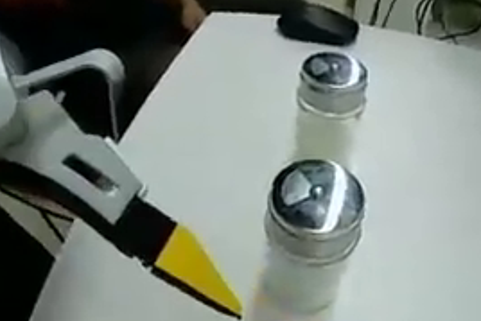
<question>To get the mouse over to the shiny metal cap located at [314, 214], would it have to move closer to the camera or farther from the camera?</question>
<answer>closer</answer>
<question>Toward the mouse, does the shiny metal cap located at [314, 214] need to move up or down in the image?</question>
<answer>up</answer>
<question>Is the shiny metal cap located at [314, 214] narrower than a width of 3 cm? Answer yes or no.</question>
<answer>no</answer>
